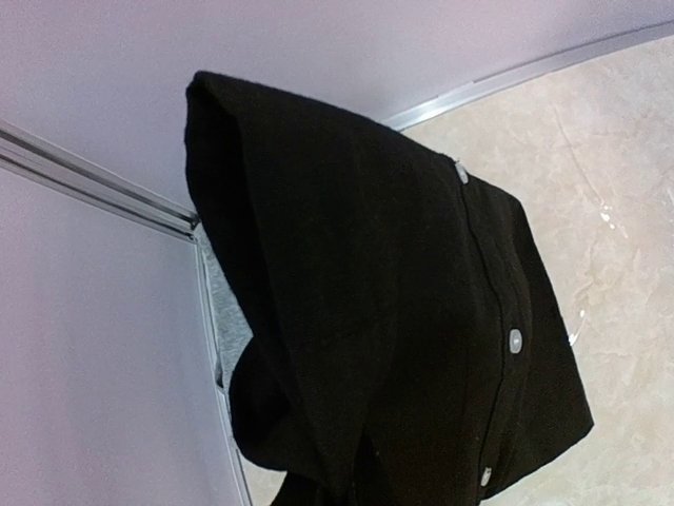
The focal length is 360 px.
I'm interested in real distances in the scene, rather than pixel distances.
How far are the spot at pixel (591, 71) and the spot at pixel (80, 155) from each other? 54 cm.
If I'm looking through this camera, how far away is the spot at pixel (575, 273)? 26 cm.
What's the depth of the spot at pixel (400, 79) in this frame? 32 cm.
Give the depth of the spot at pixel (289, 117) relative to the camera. 10 cm.
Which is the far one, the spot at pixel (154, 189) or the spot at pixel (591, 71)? The spot at pixel (154, 189).
